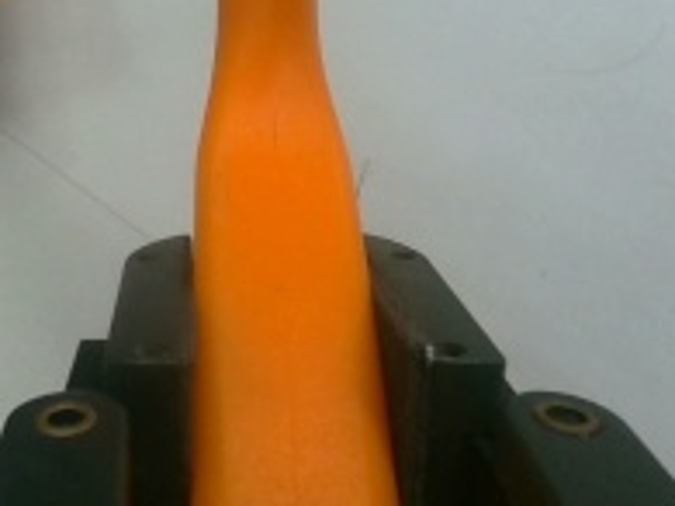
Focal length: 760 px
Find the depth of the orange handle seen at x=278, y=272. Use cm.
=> It's 9.1 cm away.
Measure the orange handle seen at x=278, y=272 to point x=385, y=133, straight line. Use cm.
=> It's about 16.9 cm.
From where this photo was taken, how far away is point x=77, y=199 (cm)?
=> The camera is 23.8 cm from point x=77, y=199.
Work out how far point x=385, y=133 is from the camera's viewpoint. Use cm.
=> Roughly 25.4 cm from the viewpoint.
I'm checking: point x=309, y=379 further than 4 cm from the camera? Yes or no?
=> Yes
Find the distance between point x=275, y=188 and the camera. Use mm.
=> That's 98 mm.
